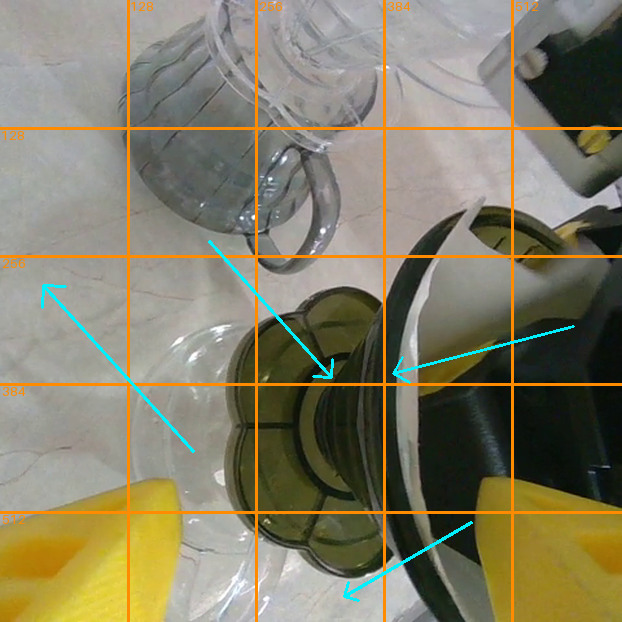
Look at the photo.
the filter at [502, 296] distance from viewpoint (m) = 0.116
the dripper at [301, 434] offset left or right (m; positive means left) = 0.008
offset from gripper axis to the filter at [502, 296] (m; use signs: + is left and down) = -0.040, -0.025
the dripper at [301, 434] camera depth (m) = 0.164
